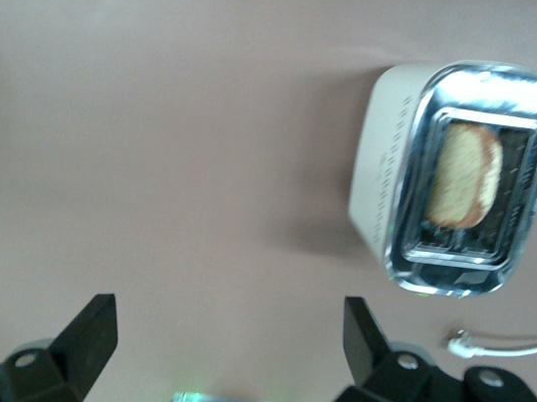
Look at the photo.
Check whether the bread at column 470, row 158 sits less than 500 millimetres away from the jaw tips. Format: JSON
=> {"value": true}
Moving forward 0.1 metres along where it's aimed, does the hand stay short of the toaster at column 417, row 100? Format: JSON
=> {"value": true}
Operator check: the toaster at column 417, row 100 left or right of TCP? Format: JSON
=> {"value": "right"}
